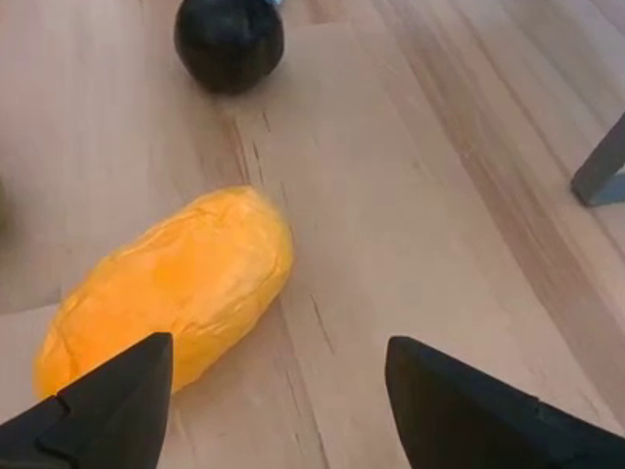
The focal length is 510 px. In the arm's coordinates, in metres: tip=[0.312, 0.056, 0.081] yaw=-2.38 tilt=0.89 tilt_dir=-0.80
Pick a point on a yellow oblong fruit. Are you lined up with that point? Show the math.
Yellow oblong fruit: at (191, 284)
Where the gripper would land if lowered vertically: (274, 443)
Offset right in the image ~ -0.029 m
Offset up in the image ~ 0.042 m
Image right, in the arm's axes = (cos(yaw), sin(yaw)) = (cos(-2.38), sin(-2.38)) = (-0.724, -0.690)
Image up, in the arm's axes = (-sin(yaw), cos(yaw)) = (0.690, -0.724)
Move = offset right * image right + offset up * image up = -0.029 * (-0.724, -0.690) + 0.042 * (0.690, -0.724) = (0.050, -0.010) m
New position = tip + move = (0.312, 0.056) + (0.050, -0.010) = (0.362, 0.046) m
Length of the move = sqrt(0.050**2 + (-0.010)**2) = 0.051 m
Lined up (within 0.02 m)? 0.051 >= 0.02, so no
